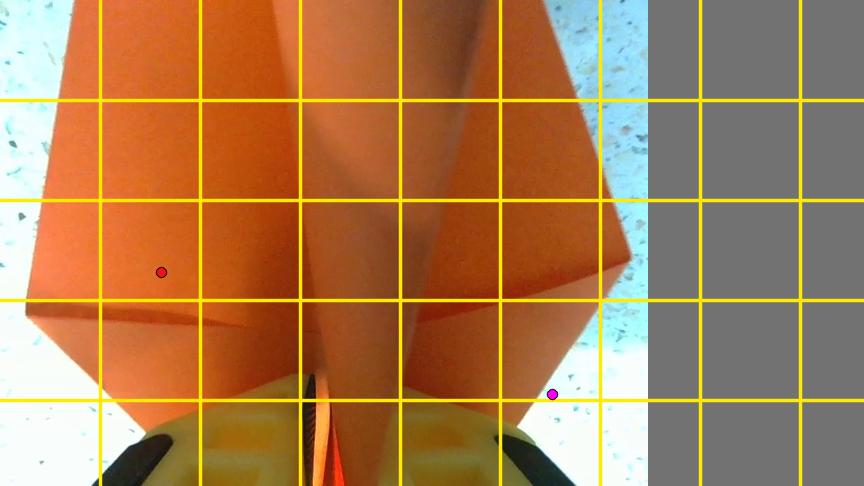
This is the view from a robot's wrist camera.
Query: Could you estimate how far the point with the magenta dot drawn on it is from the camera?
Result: 96 millimetres.
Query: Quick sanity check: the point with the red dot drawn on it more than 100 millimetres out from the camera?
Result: No.
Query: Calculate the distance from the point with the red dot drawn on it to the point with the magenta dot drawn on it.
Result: 95 millimetres.
